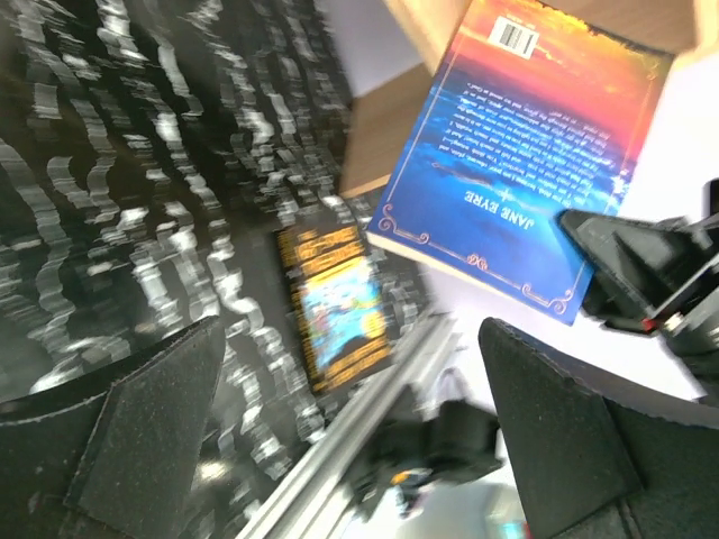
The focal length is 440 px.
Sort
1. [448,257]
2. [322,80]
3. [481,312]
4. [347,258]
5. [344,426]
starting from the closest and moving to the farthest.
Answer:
1. [448,257]
2. [344,426]
3. [347,258]
4. [322,80]
5. [481,312]

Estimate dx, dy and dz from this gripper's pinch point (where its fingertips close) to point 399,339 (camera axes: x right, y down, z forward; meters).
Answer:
(0.060, 0.081, 0.520)

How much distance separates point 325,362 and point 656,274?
333mm

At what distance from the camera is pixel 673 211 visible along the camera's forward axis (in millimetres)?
593

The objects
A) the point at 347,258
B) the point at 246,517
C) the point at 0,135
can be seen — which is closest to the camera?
the point at 0,135

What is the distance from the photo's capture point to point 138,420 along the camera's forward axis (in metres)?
0.089

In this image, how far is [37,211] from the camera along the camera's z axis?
30.8 cm

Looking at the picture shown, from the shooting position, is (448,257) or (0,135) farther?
(0,135)

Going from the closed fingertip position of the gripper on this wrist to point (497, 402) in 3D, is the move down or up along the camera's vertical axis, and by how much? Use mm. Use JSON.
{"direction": "down", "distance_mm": 21}

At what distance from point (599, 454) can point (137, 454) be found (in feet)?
0.295

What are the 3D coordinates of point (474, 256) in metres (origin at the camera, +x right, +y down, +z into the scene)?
(0.069, -0.010, 0.268)

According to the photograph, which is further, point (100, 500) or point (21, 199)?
point (21, 199)

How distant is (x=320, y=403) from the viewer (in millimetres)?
499

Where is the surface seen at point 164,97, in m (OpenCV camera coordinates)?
(-0.188, -0.169, 0.415)

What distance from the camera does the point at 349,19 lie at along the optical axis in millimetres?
695

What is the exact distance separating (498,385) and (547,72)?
0.249 m

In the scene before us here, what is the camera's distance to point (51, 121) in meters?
0.329

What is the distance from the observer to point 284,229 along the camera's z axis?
0.500 metres

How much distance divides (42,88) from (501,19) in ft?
1.124

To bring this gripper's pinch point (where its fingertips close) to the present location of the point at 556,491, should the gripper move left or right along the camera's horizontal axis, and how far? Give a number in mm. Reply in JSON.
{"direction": "right", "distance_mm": 45}

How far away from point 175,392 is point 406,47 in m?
0.692

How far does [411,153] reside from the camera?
0.279m

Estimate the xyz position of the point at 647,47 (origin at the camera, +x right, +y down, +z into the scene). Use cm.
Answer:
(19.6, -15.4, 29.6)

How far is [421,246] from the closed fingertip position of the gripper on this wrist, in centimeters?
12.8

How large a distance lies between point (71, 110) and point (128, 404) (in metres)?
0.352

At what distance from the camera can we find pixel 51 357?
0.972 ft
